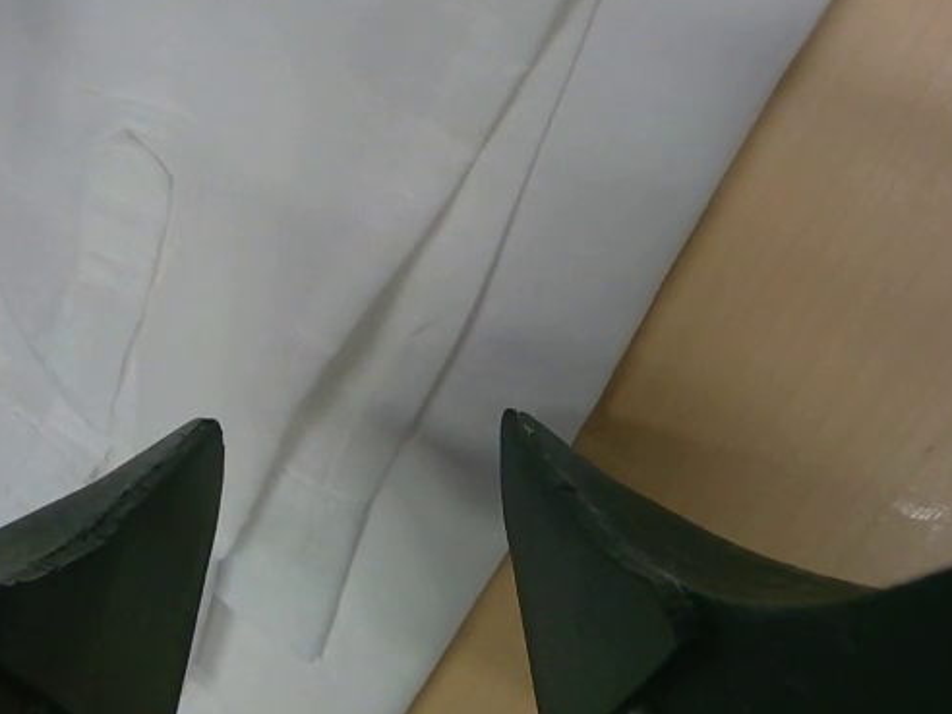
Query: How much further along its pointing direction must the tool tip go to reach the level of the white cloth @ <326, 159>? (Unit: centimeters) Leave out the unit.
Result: 5.1
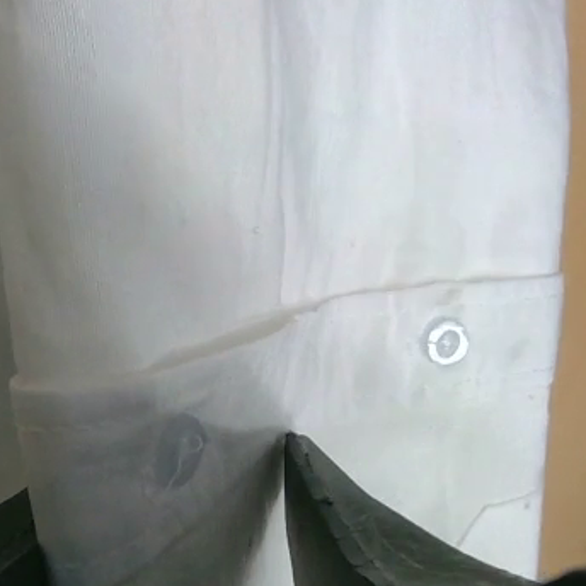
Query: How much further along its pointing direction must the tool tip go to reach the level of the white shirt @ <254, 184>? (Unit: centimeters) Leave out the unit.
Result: 4.2
